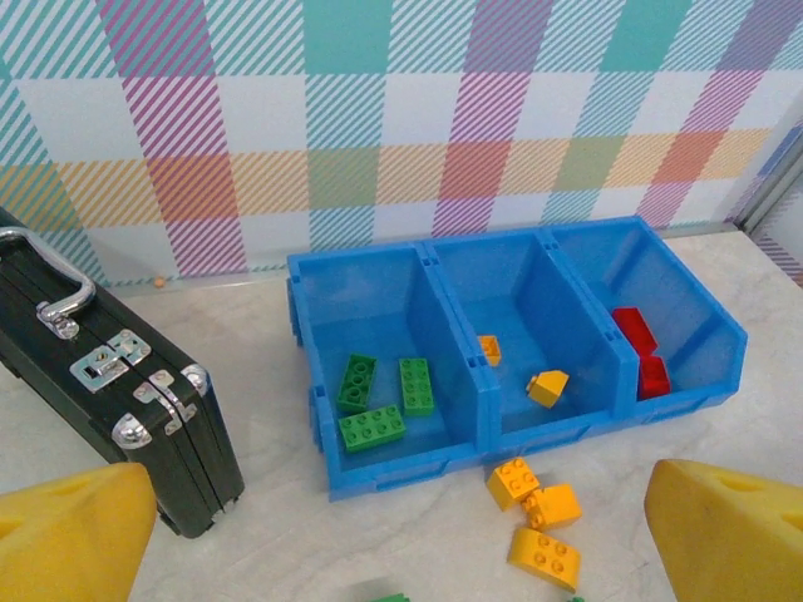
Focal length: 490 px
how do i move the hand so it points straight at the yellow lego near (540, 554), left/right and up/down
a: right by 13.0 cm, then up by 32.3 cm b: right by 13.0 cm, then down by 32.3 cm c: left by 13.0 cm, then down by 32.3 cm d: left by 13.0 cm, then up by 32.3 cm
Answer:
b
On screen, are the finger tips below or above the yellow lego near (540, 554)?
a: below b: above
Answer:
b
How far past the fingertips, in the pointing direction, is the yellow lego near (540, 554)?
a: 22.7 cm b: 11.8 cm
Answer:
a
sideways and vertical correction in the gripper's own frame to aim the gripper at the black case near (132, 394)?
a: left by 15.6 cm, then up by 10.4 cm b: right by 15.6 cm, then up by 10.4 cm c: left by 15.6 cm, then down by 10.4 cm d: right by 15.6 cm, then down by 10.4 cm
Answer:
c
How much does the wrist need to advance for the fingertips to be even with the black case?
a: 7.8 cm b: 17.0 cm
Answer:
b
